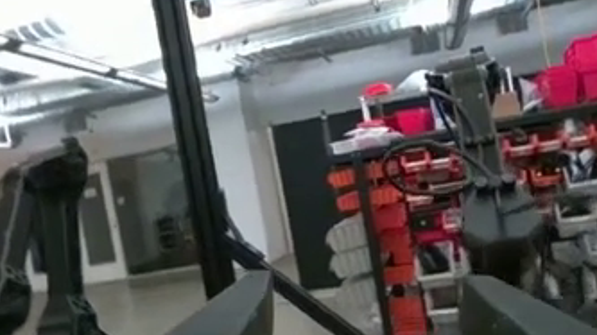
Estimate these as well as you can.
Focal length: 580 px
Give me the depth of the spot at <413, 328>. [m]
2.667 m.
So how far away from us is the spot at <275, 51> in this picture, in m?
5.230 m.
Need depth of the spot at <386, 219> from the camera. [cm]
271.7 cm.
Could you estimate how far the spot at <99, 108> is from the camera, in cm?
538.4 cm.
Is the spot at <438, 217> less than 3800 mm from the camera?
Yes.
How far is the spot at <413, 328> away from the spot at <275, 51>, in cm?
321.3 cm.
